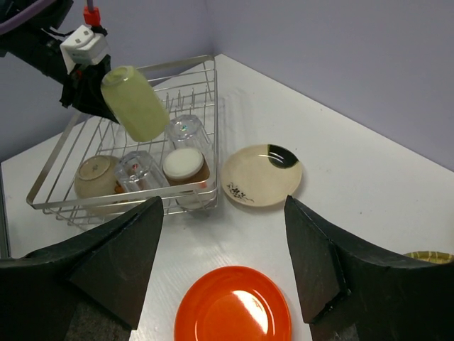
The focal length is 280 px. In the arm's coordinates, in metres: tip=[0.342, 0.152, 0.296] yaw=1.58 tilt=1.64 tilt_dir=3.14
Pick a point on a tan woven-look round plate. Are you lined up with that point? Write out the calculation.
Tan woven-look round plate: at (430, 255)
Where the gripper would land if lowered straight down: (264, 338)
Offset right in the picture ≈ 0.231 m
Offset up in the picture ≈ 0.085 m
Picture right, in the arm's axes = (cos(yaw), sin(yaw)) = (cos(1.58), sin(1.58)) = (-0.009, 1.000)
Picture up, in the arm's axes = (-sin(yaw), cos(yaw)) = (-1.000, -0.009)
Move = offset right × picture right + offset up × picture up = 0.231 × (-0.009, 1.000) + 0.085 × (-1.000, -0.009) = (-0.087, 0.230) m
New position = tip + move = (0.342, 0.152) + (-0.087, 0.230) = (0.255, 0.382) m
Length of the move = √((-0.087)² + 0.230²) = 0.246 m
Lined up (within 0.02 m)? 0.246 ≥ 0.02, so no
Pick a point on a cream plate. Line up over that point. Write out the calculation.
Cream plate: at (260, 174)
Where the gripper would land if lowered straight down: (264, 338)
Offset right in the picture ≈ 0.013 m
Offset up in the picture ≈ 0.273 m
Picture right, in the arm's axes = (cos(yaw), sin(yaw)) = (cos(1.58), sin(1.58)) = (-0.009, 1.000)
Picture up, in the arm's axes = (-sin(yaw), cos(yaw)) = (-1.000, -0.009)
Move = offset right × picture right + offset up × picture up = 0.013 × (-0.009, 1.000) + 0.273 × (-1.000, -0.009) = (-0.273, 0.011) m
New position = tip + move = (0.342, 0.152) + (-0.273, 0.011) = (0.069, 0.163) m
Length of the move = √((-0.273)² + 0.011²) = 0.273 m
Lined up already (within 0.02 m)? 0.273 ≥ 0.02, so no
